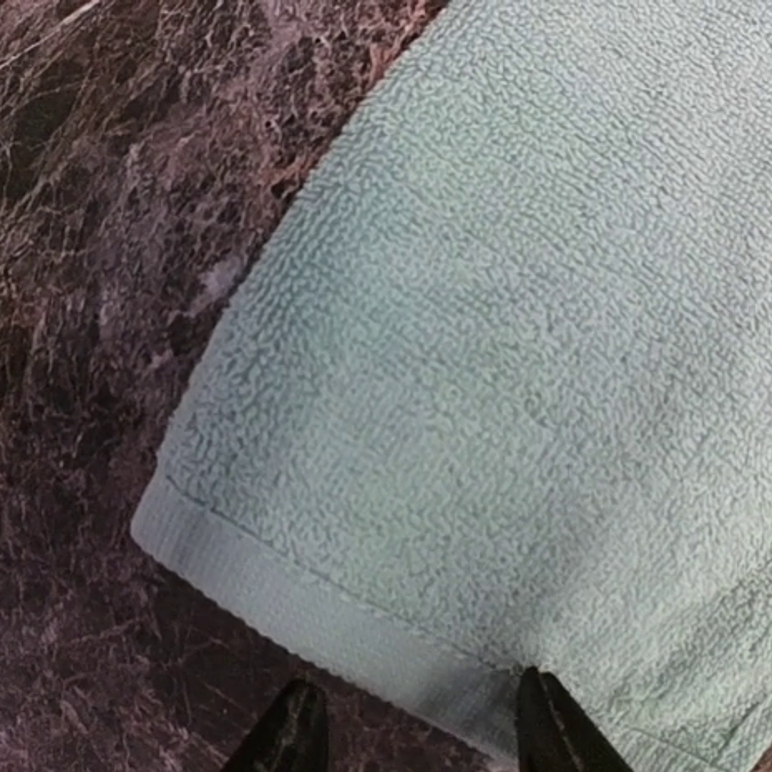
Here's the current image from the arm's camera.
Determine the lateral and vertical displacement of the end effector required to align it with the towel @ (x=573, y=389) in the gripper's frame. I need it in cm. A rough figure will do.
Right: 2 cm; up: 5 cm

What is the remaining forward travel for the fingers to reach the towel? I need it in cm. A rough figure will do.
2 cm

